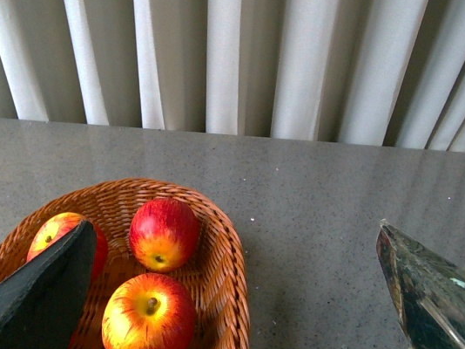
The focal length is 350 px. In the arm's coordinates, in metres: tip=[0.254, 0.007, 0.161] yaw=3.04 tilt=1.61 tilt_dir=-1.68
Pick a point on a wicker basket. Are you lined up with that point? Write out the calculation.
Wicker basket: at (212, 275)
Where the gripper would land if lowered vertically: below the picture
Offset right in the picture ≈ 0.010 m
Offset up in the picture ≈ 0.169 m
Picture right, in the arm's axes = (cos(yaw), sin(yaw)) = (cos(3.04), sin(3.04)) = (-0.995, 0.101)
Picture up, in the arm's axes = (-sin(yaw), cos(yaw)) = (-0.101, -0.995)
Move = offset right · picture right + offset up · picture up = 0.010 · (-0.995, 0.101) + 0.169 · (-0.101, -0.995) = (-0.027, -0.167) m
Goal = tip + move = (0.254, 0.007) + (-0.027, -0.167) = (0.227, -0.160) m
Length of the move = √((-0.027)² + (-0.167)²) = 0.169 m
Lined up (within 0.02 m)? 0.169 ≥ 0.02, so no
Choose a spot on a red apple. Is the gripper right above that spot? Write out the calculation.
Red apple: at (148, 321)
Where the gripper would land if lowered vertically: below the picture
Offset right in the picture ≈ -0.042 m
Offset up in the picture ≈ 0.087 m
Picture right, in the arm's axes = (cos(yaw), sin(yaw)) = (cos(3.04), sin(3.04)) = (-0.995, 0.101)
Picture up, in the arm's axes = (-sin(yaw), cos(yaw)) = (-0.101, -0.995)
Move = offset right · picture right + offset up · picture up = -0.042 · (-0.995, 0.101) + 0.087 · (-0.101, -0.995) = (0.033, -0.091) m
Goal = tip + move = (0.254, 0.007) + (0.033, -0.091) = (0.287, -0.084) m
Length of the move = √(0.033² + (-0.091)²) = 0.097 m
Lined up (within 0.02 m)? 0.097 ≥ 0.02, so no
